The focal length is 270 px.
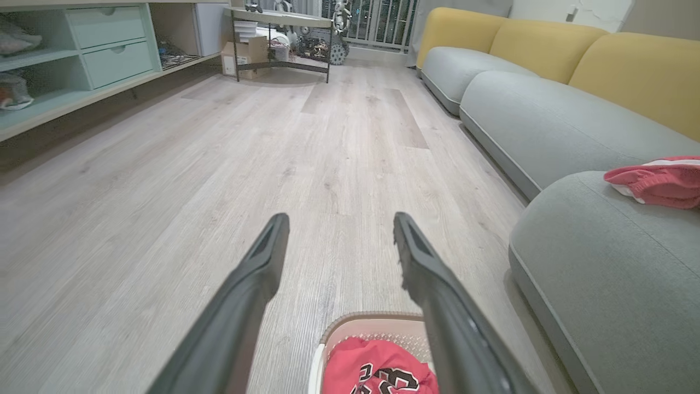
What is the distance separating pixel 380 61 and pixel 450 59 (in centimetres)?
171.8

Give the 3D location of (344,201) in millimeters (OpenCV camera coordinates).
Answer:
(-12, 46, 940)

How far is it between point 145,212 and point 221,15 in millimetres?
1719

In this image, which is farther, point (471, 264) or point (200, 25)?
point (200, 25)

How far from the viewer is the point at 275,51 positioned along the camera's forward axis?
2.545m

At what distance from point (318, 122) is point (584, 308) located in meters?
1.353

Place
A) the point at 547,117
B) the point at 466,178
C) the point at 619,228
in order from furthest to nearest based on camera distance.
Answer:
the point at 466,178
the point at 547,117
the point at 619,228

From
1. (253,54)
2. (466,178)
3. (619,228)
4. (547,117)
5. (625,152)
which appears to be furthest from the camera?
(253,54)

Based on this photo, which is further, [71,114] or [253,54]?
[253,54]

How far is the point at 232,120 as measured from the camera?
1.414 metres

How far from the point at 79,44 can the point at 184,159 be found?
56.7cm

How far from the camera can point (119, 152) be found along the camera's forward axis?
1045mm

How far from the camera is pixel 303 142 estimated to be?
128.5cm

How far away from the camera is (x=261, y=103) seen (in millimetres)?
1679

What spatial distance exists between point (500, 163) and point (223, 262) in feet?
3.903

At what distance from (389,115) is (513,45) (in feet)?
4.615

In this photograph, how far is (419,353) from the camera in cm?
46.5

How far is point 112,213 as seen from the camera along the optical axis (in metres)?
0.771

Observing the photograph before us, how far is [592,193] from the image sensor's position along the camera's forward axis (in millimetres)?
501

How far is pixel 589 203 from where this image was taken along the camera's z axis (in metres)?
0.491

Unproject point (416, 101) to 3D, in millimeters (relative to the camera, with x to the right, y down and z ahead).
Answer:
(550, -691, 2128)

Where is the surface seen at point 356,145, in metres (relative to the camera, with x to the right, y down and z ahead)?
(0.043, -0.212, 1.329)

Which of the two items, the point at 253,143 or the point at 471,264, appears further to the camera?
the point at 253,143
